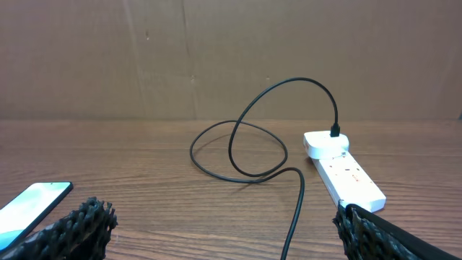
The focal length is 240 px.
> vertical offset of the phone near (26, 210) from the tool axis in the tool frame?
Down 18.6 centimetres
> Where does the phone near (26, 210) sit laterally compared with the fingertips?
Left 30.7 centimetres
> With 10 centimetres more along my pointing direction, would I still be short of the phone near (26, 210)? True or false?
True
